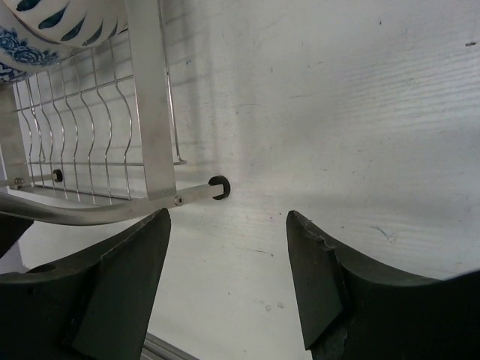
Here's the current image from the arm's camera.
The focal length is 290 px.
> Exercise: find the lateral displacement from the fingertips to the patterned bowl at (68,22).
Left: 4.8 inches.
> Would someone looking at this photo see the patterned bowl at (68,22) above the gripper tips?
Yes.
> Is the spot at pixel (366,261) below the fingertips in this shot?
Yes.
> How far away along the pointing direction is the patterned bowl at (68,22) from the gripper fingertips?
5.8 inches.
